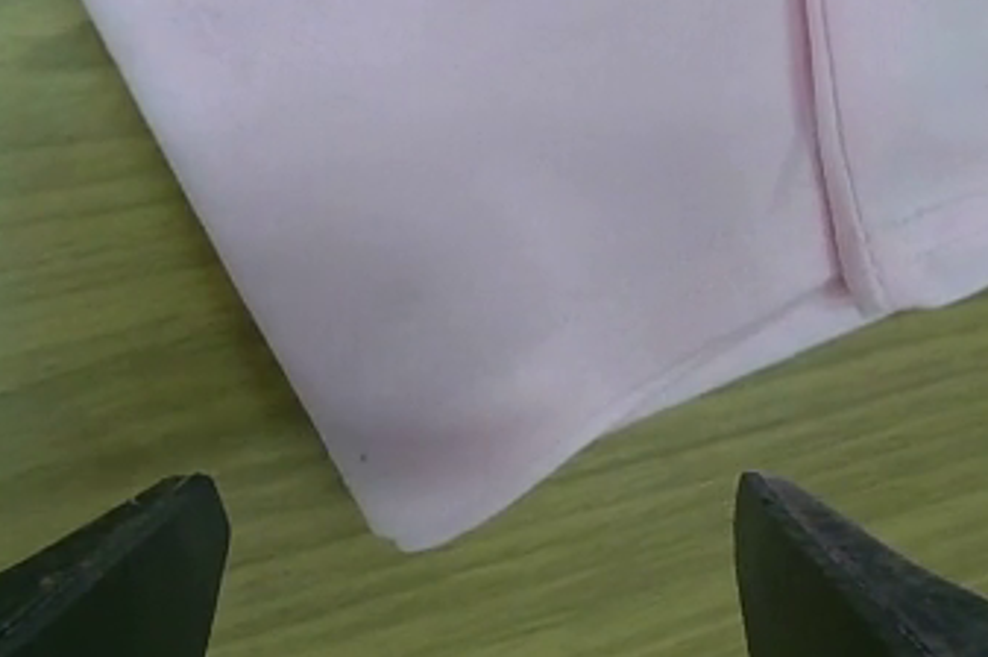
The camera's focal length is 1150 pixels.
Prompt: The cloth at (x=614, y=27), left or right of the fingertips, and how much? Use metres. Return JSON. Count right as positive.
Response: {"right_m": 0.02}

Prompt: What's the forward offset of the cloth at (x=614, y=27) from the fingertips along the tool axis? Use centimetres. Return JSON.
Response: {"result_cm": 7}

